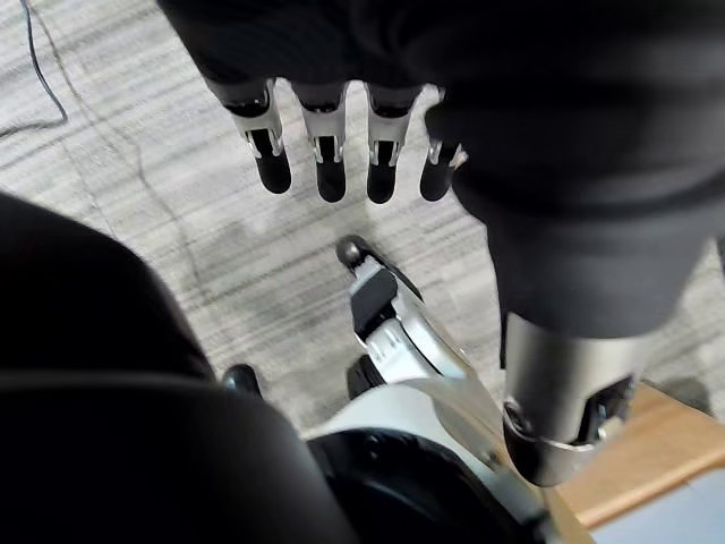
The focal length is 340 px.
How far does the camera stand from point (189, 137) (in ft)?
1.97

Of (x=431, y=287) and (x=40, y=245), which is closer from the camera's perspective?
(x=40, y=245)

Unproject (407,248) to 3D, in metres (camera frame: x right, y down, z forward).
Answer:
(0.063, -0.061, 0.629)

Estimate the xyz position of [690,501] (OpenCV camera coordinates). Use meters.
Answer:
(0.422, 0.292, 0.449)

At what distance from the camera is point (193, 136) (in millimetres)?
599

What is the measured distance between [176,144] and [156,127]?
0.04 metres

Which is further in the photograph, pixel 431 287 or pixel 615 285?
pixel 431 287

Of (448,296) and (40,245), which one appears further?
(448,296)

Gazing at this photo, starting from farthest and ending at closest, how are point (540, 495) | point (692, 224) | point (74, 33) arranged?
point (74, 33)
point (540, 495)
point (692, 224)

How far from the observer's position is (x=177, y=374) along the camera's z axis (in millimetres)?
70

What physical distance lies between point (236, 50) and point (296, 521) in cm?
10.6

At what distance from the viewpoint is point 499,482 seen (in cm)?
15.3

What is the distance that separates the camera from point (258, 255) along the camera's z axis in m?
0.62

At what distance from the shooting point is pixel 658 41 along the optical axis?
4.7cm

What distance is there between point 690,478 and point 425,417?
552mm

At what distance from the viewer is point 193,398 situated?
62 millimetres

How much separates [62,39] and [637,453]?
1181 mm

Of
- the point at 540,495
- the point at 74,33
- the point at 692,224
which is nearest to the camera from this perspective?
the point at 692,224

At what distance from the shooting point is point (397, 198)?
616 mm

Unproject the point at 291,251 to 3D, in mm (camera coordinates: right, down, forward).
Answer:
(-148, -56, 622)

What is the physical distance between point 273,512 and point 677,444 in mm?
715

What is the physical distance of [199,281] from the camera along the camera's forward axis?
62.2 cm

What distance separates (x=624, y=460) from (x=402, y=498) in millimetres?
602
